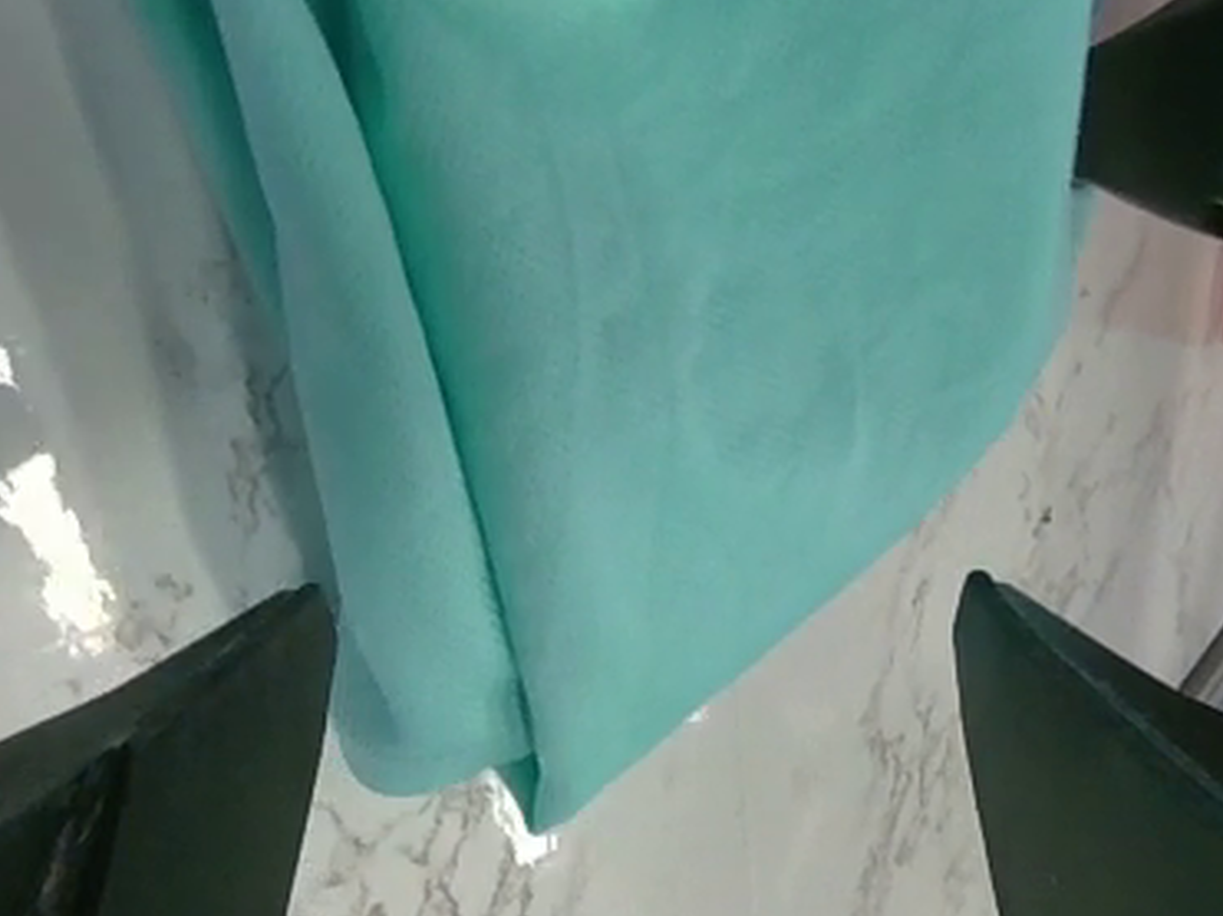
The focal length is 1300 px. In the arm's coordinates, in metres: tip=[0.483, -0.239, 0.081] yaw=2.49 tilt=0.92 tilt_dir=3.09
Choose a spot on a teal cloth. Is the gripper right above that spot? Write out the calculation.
Teal cloth: at (611, 4)
Spot straight below the gripper: (456, 523)
Error right in the image ≈ 0.023 m
Error up in the image ≈ 0.063 m
Image right, in the arm's axes = (cos(yaw), sin(yaw)) = (cos(2.49), sin(2.49)) = (-0.795, 0.606)
Image up, in the arm's axes = (-sin(yaw), cos(yaw)) = (-0.606, -0.795)
Move = error right × image right + error up × image up = 0.023 × (-0.795, 0.606) + 0.063 × (-0.606, -0.795) = (-0.056, -0.036) m
Goal = tip + move = (0.483, -0.239) + (-0.056, -0.036) = (0.427, -0.275) m
Length of the move = √((-0.056)² + (-0.036)²) = 0.067 m
Lined up (within 0.02 m)? 0.067 ≥ 0.02, so no
